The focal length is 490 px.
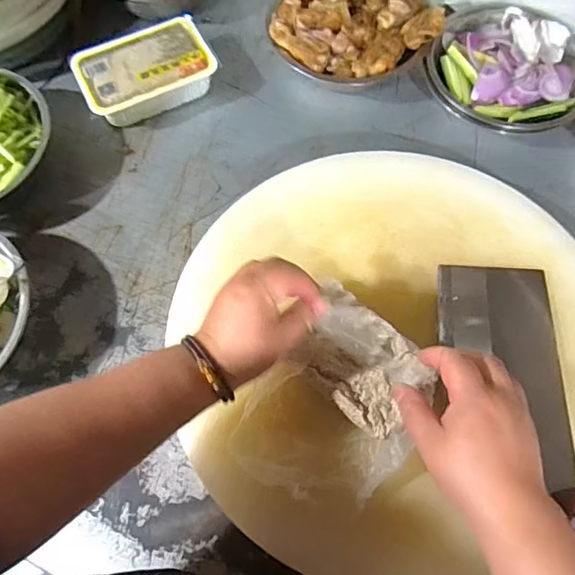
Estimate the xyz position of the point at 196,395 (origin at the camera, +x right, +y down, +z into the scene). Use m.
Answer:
(-0.062, 0.073, 0.325)

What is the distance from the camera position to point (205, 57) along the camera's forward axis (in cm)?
59.8

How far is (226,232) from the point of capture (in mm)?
491

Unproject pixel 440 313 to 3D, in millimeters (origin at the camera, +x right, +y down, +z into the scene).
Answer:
(145, 25, 467)

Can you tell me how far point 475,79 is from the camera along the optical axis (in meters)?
0.582

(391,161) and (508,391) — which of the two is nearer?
(508,391)

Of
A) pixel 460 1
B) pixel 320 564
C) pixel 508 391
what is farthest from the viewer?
pixel 460 1

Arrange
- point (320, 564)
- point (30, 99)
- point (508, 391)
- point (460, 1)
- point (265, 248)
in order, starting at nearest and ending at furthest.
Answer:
point (508, 391) < point (320, 564) < point (265, 248) < point (30, 99) < point (460, 1)

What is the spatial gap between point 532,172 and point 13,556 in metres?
0.613

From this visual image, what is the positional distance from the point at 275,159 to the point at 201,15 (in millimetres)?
263

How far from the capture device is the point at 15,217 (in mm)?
556

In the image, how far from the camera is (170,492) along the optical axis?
44.4 centimetres

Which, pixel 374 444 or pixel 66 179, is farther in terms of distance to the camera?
pixel 66 179

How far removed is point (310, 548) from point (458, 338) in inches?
8.86

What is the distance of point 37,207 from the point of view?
562mm

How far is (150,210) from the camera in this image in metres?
0.565

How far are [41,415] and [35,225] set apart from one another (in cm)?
35.0

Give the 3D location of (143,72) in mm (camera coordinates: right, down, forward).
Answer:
(-173, -255, 588)

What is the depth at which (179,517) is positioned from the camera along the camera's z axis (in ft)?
1.429

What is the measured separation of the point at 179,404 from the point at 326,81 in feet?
1.500

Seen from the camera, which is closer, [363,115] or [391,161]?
[391,161]

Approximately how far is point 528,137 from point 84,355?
0.559m

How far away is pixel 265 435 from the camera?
1.337 feet
